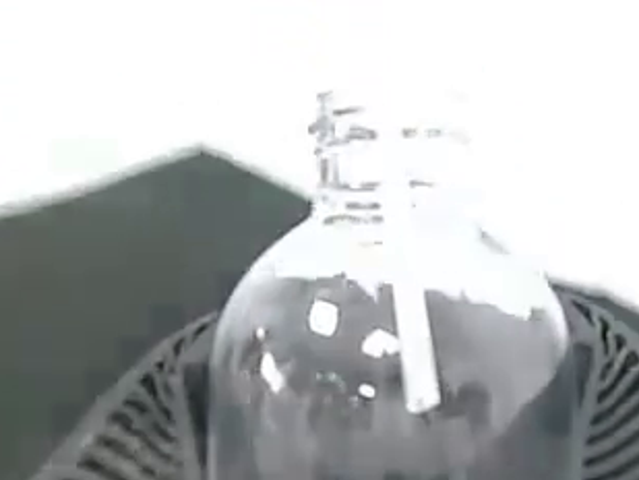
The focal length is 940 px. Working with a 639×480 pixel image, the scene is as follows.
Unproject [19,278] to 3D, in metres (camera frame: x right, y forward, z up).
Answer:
(-0.125, 0.419, -0.015)

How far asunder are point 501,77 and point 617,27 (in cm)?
6.7

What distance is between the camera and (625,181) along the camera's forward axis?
1.415 ft

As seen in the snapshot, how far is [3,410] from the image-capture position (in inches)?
13.36

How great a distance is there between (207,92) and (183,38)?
1.43 inches

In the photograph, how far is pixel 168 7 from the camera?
58.7cm

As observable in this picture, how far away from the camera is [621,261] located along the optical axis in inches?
17.46

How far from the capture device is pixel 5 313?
394mm

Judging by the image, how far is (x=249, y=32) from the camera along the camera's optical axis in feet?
1.81

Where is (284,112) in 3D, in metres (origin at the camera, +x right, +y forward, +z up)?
(-0.021, 0.555, 0.075)

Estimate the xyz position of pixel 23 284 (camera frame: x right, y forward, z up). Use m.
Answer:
(-0.122, 0.414, -0.018)

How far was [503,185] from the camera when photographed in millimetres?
478

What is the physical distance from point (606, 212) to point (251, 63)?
0.766ft

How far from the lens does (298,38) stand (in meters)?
0.53

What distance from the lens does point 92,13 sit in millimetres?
635
